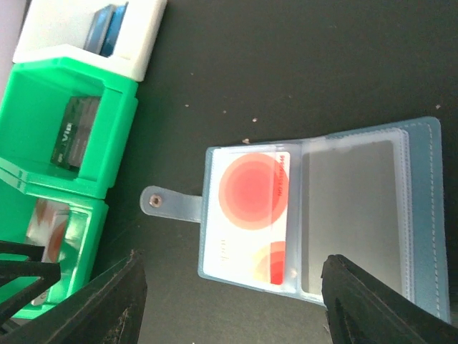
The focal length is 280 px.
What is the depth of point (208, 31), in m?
0.27
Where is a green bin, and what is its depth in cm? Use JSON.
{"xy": [40, 87], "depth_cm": 35.2}
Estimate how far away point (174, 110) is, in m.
0.27
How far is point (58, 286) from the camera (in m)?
0.26
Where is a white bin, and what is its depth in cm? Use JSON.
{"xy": [56, 25], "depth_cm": 36.4}
